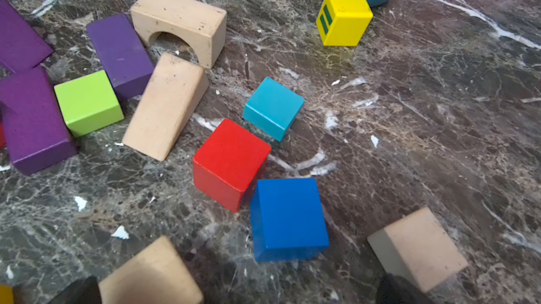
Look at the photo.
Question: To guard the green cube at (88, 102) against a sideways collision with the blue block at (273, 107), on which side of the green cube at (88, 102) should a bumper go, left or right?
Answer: right

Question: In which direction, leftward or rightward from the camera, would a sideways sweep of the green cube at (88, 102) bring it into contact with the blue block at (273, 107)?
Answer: rightward

